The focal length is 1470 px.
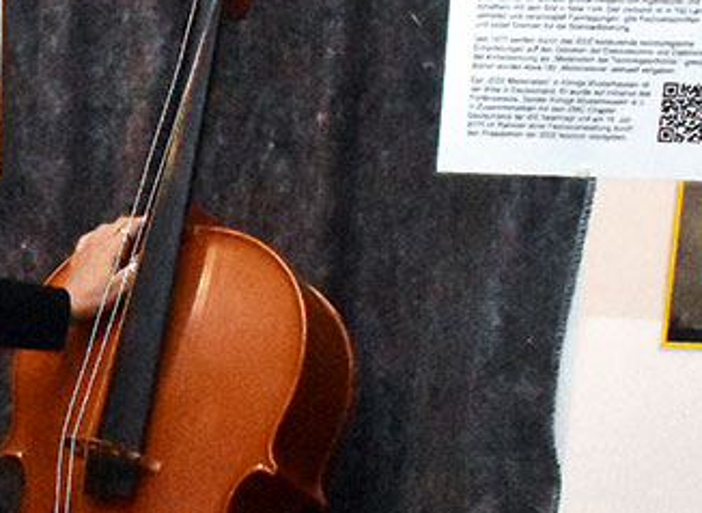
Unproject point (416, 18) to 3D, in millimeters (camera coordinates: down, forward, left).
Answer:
(-311, 1984, -83)

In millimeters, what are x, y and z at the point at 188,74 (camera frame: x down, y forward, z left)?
(-218, 1771, 196)

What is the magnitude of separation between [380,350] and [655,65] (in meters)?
0.51

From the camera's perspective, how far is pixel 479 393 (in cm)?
197

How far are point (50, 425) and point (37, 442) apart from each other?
3cm

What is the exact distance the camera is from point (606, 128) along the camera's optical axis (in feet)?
6.34

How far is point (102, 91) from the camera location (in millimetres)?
1994

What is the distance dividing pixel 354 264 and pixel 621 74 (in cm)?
42

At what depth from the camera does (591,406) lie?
201cm

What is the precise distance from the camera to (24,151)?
1.99 meters

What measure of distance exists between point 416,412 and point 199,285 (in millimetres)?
437

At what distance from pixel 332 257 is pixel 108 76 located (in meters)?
0.39

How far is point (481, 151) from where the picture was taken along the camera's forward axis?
194cm

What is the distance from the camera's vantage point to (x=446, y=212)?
78.7 inches

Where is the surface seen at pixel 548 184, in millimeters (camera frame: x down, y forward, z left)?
(-91, 1961, -251)

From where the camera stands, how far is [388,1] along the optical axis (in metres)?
1.99

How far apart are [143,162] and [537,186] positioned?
1.71 ft

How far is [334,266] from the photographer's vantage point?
201cm
